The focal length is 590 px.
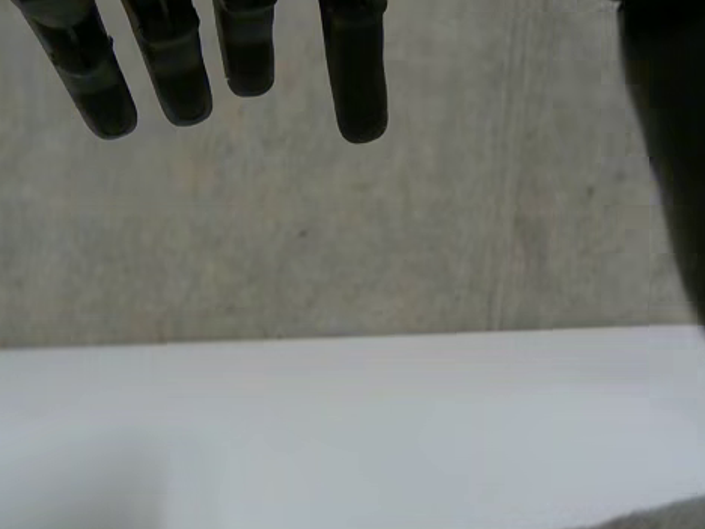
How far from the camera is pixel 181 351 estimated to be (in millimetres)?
508

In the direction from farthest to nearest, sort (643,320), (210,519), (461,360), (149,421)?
1. (643,320)
2. (461,360)
3. (149,421)
4. (210,519)

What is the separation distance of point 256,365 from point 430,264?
0.202 m

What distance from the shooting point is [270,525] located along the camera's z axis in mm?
285

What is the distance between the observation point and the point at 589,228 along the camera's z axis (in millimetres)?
630

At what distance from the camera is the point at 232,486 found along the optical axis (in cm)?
31.6

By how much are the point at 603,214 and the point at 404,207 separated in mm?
229

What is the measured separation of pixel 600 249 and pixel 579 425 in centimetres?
29.3

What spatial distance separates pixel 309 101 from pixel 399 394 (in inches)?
10.53

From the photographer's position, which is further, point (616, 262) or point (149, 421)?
point (616, 262)

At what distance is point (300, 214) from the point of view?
54.3 cm

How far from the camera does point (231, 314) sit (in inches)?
21.24

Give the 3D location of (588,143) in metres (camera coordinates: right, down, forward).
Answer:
(0.245, -0.125, 0.613)

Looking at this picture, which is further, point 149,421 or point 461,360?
point 461,360

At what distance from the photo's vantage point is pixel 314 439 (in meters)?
0.369

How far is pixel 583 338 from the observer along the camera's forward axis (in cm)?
60.5

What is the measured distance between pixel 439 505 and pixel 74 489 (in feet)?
0.631

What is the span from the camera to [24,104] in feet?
1.542

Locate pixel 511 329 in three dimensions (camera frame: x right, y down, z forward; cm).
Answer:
(16.8, 6.9, 62.2)

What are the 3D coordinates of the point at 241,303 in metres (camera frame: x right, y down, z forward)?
(-0.101, 0.036, 0.541)

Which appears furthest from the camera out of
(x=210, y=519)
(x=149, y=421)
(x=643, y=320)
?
(x=643, y=320)

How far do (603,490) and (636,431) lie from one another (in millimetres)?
89

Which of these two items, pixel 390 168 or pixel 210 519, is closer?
pixel 210 519
